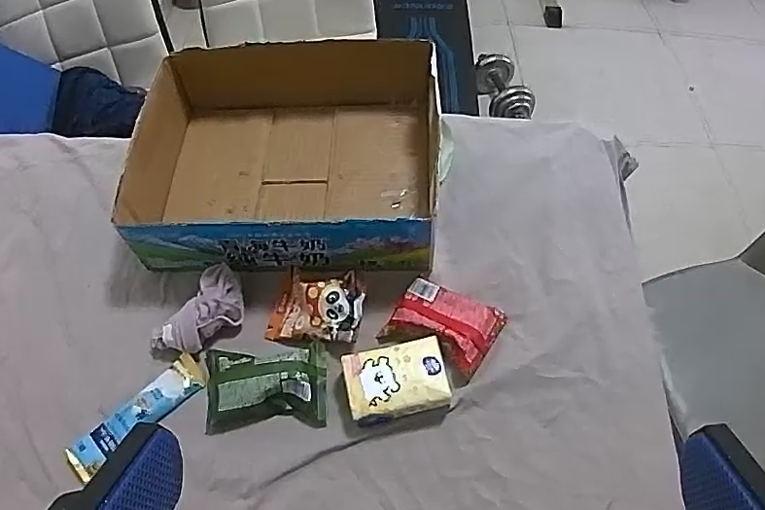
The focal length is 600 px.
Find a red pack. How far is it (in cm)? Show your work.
Pixel: (446, 325)
Edge pixels: (396, 302), (489, 352)
Size in the image = √((489 − 396)² + (352 − 302)²) = 106 px
Actual size ≈ 9.9 cm
Distance = focal length × actual size / size in the image = 600 × 9.9 / 106 = 56.0 cm
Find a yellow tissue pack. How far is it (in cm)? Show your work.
Pixel: (398, 382)
Edge pixels: (346, 392), (447, 370)
Size in the image = √((447 − 346)² + (392 − 370)²) = 103 px
Actual size ≈ 9.2 cm
Distance = focal length × actual size / size in the image = 600 × 9.2 / 103 = 53.6 cm
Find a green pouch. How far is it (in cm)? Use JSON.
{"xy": [266, 384], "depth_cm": 53.6}
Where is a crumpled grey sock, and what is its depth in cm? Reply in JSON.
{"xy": [203, 318], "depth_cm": 55.7}
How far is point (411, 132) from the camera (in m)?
0.696
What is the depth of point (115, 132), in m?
1.033
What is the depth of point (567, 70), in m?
1.768
